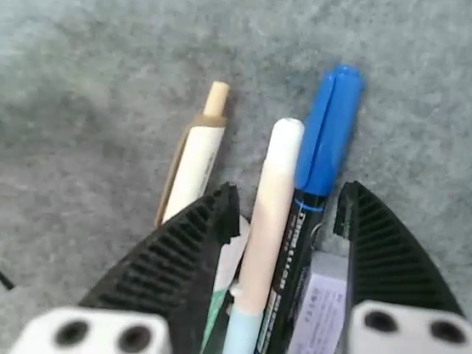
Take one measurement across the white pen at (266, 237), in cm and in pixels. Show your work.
Physical span ≈ 1.1 cm
Endpoints: (249, 233), (281, 242)
Apparent span = √((281 − 249)² + (242 − 233)²) = 33 px
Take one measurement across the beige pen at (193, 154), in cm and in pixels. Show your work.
Physical span ≈ 1.3 cm
Endpoints: (176, 149), (214, 161)
Apparent span = √((214 − 176)² + (161 − 149)²) = 40 px
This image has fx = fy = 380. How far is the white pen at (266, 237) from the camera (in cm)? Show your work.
Distance from the camera = focal length × physical span ÷ apparent span = 380 × 1.1 ÷ 33 = 12.7 cm
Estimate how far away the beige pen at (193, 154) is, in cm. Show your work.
Distance from the camera = focal length × physical span ÷ apparent span = 380 × 1.3 ÷ 40 = 12.3 cm
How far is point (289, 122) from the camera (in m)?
0.12
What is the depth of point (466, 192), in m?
0.13
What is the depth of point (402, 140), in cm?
12.5
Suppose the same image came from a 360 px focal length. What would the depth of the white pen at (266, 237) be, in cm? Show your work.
Distance from the camera = focal length × physical span ÷ apparent span = 360 × 1.1 ÷ 33 = 12.0 cm
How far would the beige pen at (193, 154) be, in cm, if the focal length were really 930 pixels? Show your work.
Distance from the camera = focal length × physical span ÷ apparent span = 930 × 1.3 ÷ 40 = 30.2 cm
